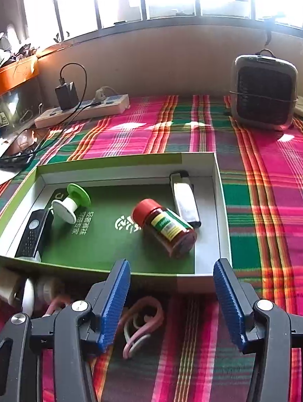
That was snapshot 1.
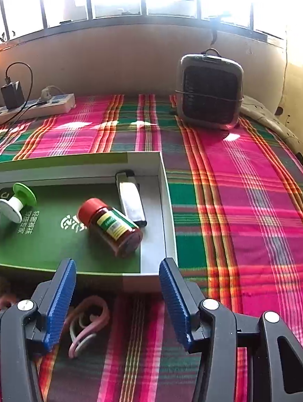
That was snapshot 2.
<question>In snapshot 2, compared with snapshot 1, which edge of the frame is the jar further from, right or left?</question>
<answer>Right.</answer>
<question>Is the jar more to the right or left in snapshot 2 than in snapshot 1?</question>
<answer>Left.</answer>
